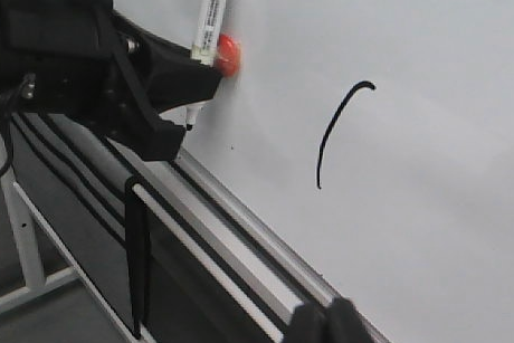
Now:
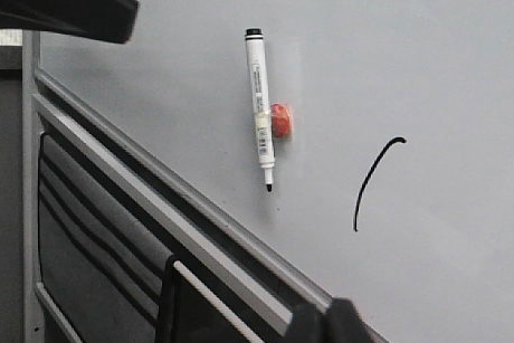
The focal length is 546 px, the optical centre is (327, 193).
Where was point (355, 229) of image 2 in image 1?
[319, 186]
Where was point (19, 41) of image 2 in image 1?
out of view
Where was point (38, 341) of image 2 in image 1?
[28, 236]
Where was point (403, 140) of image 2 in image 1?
[371, 85]
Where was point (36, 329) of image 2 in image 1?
[23, 224]
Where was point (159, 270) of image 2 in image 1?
[119, 192]
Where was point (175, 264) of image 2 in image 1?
[135, 187]
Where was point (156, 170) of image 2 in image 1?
hidden
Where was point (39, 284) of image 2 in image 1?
[15, 184]
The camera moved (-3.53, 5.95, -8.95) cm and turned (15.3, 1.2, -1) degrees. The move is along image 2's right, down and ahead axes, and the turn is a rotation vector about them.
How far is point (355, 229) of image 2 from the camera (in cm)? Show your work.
Same point in image 1: (319, 186)
Lens distortion: small
Without the rotation = (319, 186) rotated by (-15.3, -1.2, 1) degrees = (306, 335)
Shift in y = 335 - 229 = 106 px
Pixels from centre = 335 - 193 = 142 px
Depth = (focal length * move down - pixels from centre * move ahead) / shift = (546 * 5.95 - 142 * (-8.95)) / 106 = (3248.7 - (-1270.9)) / 106 = 4519.6 / 106 = 42.6 cm
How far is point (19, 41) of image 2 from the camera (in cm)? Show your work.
Same point in image 1: out of view, so can't triangulate
Estimated depth ~ 84.5 cm
